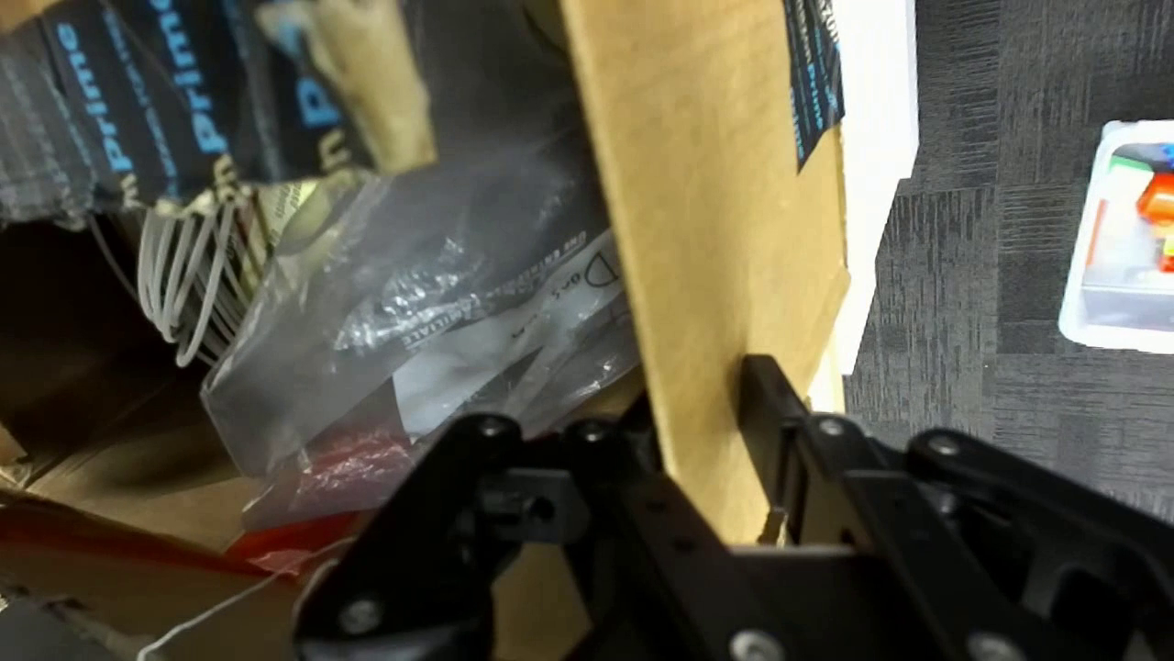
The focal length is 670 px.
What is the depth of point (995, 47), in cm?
105.2
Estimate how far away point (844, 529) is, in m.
0.110
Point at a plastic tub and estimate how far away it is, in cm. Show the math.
Location: (1119, 321)
Edge pixels: (1115, 121), (1115, 349)
Size in the image = 349 - 121 = 228 px
Physical size: about 35.7 cm
Distance from the camera = focal length * physical size / size in the image = 670 * 35.7 / 228 = 104.9 cm
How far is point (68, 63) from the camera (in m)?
0.125
